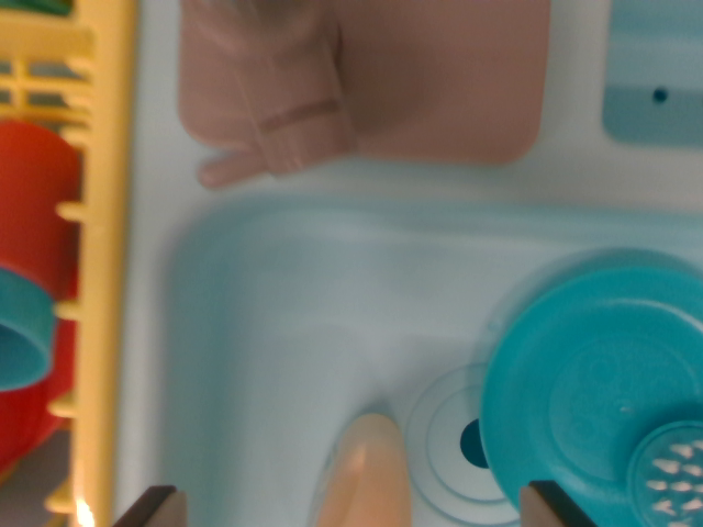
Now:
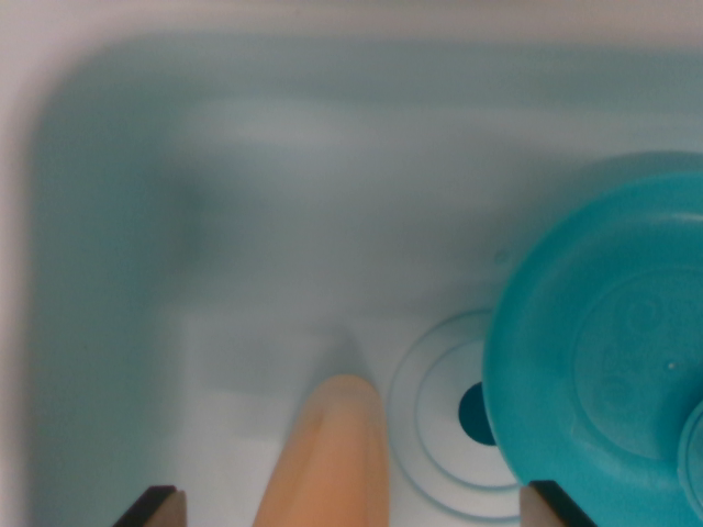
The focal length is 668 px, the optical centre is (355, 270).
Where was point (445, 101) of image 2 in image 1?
[453, 211]
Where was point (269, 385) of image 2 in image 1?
[314, 420]
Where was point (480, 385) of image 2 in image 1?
[477, 421]
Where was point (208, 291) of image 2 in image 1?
[268, 347]
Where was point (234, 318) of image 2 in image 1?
[288, 368]
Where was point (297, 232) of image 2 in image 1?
[337, 302]
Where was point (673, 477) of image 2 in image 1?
[623, 494]
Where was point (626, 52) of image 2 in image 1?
[580, 204]
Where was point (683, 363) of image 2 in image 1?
[631, 407]
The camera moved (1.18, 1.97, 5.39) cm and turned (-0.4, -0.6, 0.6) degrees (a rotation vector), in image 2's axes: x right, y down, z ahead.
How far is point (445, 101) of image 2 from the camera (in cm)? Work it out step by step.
Match in image 1: (453, 211)
Lens distortion: small
Corrected for the turn = (453, 211) rotated by (0.4, 0.6, -0.6) degrees = (460, 205)
Disparity in y = 205 - 101 = 104 px
Pixels from centre = 205 - 270 = -65 px
Depth = (focal length × move down - pixels from centre × move ahead) / disparity = (668 × 1.97 - (-65) × 5.39) / 104 = (1315.96 - (-350.35)) / 104 = 1666.31 / 104 = 16.0 cm
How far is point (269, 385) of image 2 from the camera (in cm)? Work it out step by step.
Match in image 1: (314, 420)
Lens distortion: small
Corrected for the turn = (314, 420) rotated by (0.4, 0.6, -0.6) degrees = (323, 415)
Disparity in x = 323 - 269 = 54 px
Pixels from centre = 323 - 355 = -32 px
Depth = (focal length × move right - pixels from centre × move ahead) / disparity = (668 × 1.18 - (-32) × 5.39) / 54 = (788.24 - (-172.48)) / 54 = 960.72 / 54 = 17.8 cm
